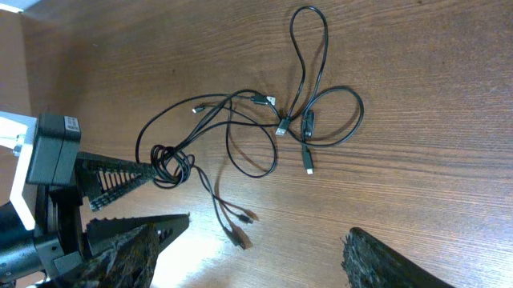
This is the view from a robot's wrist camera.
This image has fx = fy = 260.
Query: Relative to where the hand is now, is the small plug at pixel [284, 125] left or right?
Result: right
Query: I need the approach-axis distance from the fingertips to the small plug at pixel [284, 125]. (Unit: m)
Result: 0.268
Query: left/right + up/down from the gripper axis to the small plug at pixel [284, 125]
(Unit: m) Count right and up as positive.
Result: [0.040, -0.056]
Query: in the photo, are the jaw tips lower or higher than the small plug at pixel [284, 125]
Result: lower
